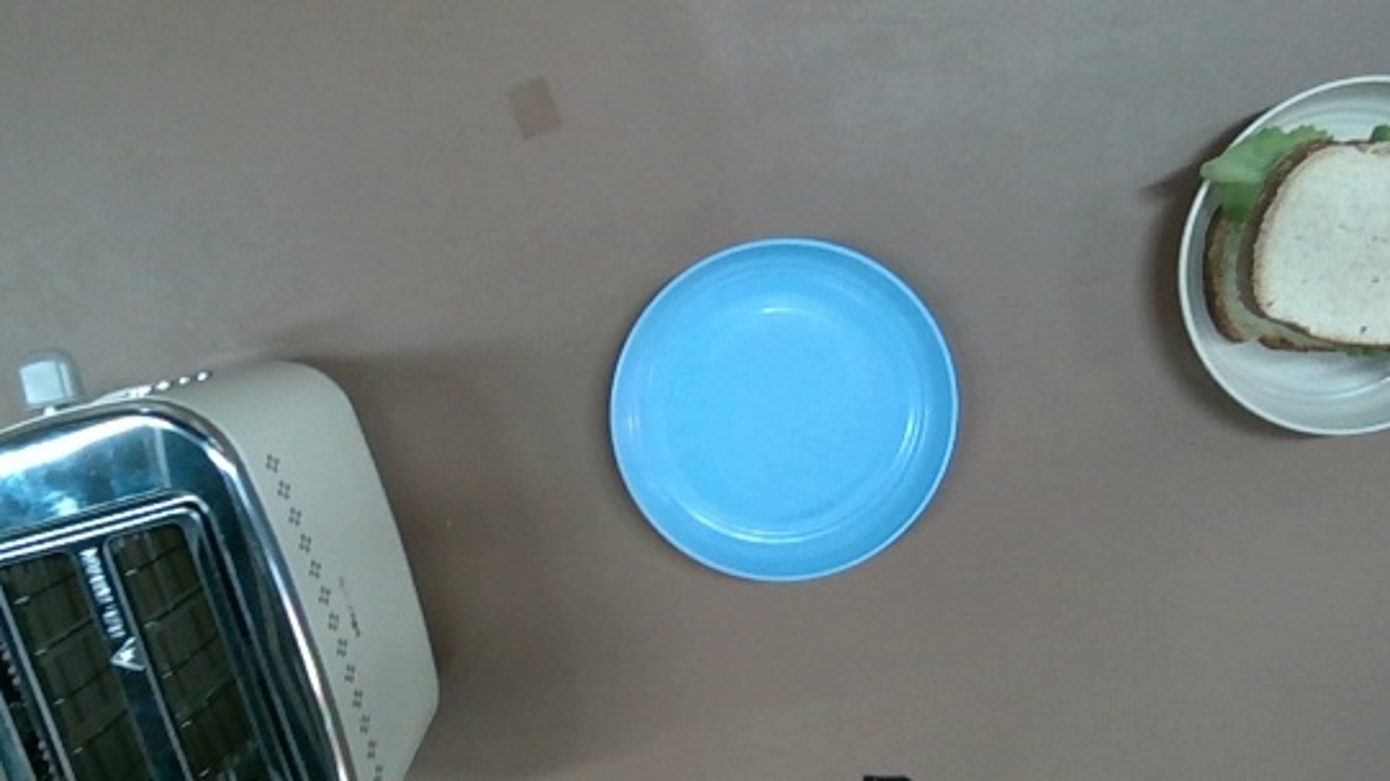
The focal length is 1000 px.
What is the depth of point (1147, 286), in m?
0.583
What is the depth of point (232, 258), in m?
0.587
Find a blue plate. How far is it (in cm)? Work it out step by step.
Pixel: (784, 399)
Opposite edges: (612, 409), (957, 409)
Span in pixels = 957 - 612 = 345 px
Actual span ≈ 19.9 cm
Distance = focal length * actual span / span in pixels = 1000 * 19.9 / 345 = 57.7 cm
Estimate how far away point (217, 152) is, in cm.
57.7
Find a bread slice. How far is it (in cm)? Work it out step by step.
Pixel: (1350, 268)
Opposite edges: (1348, 145), (1348, 342)
Span in pixels = 342 - 145 = 197 px
Actual span ≈ 10.6 cm
Distance = focal length * actual span / span in pixels = 1000 * 10.6 / 197 = 53.8 cm
